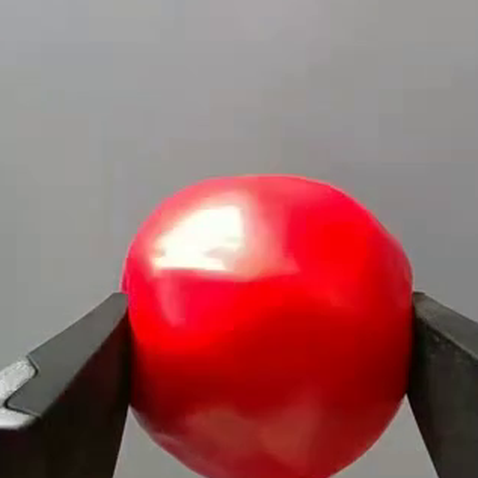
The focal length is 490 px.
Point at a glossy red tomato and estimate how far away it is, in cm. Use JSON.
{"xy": [269, 270], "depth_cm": 8.3}
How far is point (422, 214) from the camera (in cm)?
22.1
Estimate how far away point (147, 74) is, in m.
0.24
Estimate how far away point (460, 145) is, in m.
0.21
